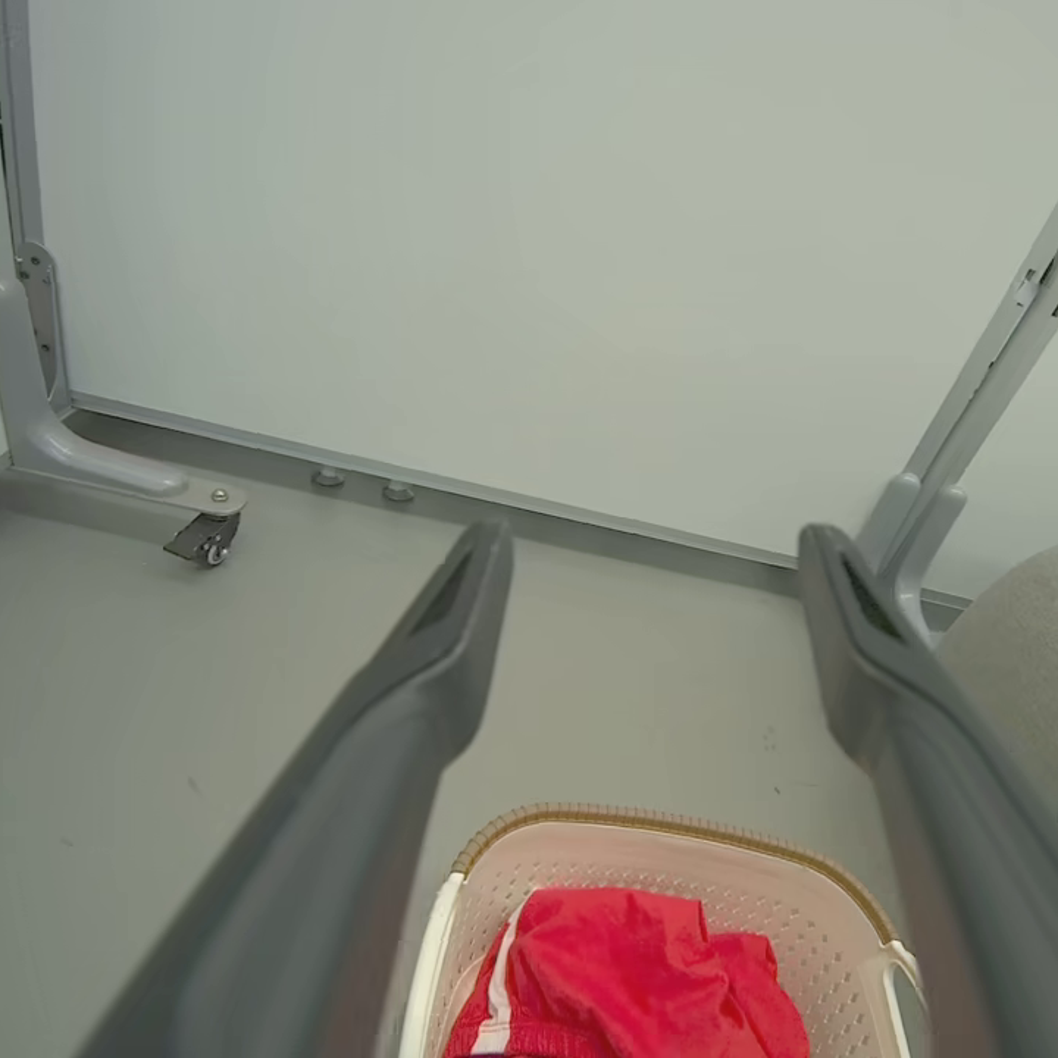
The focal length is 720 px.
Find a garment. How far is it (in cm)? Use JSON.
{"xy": [616, 986], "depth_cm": 44.9}
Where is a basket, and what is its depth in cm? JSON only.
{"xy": [773, 891], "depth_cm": 50.6}
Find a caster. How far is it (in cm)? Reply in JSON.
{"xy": [204, 538], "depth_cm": 70.2}
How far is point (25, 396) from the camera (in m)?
0.631
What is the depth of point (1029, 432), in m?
0.851
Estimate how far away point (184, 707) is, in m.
0.606
